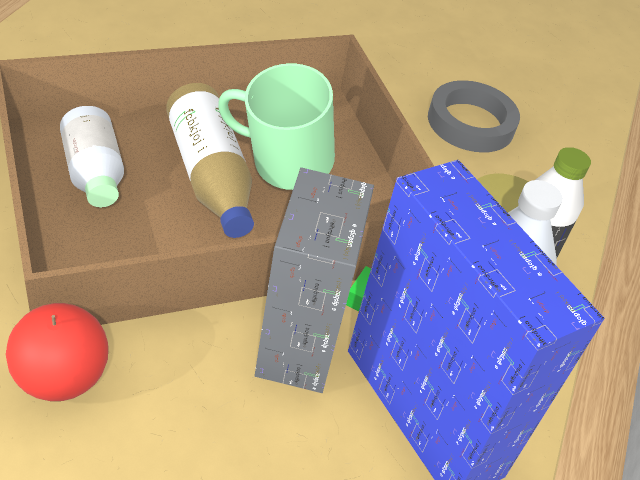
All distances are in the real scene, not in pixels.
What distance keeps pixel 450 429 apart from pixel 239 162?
0.343m

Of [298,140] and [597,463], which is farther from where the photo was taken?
[597,463]

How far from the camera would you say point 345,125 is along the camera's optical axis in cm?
99.1

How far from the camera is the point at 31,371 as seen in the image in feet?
2.124

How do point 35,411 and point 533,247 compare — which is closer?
point 533,247

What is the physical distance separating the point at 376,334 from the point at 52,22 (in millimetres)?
618

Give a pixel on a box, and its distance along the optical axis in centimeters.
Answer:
(311, 278), 63.3 centimeters

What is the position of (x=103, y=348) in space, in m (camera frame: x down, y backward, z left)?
(0.087, -0.677, 0.173)

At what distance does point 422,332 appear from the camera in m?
0.645

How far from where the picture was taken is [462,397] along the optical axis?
62.1cm

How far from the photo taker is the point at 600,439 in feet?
5.324

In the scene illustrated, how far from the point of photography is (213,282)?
76.1 cm

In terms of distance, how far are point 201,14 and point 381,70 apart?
0.249 m

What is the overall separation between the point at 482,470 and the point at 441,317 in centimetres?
13.4

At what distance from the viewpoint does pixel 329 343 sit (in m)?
0.684

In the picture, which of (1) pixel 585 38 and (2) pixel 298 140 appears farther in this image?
(1) pixel 585 38

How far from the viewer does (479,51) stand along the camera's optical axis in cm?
114.7

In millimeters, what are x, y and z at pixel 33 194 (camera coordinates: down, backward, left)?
(-45, -844, 285)
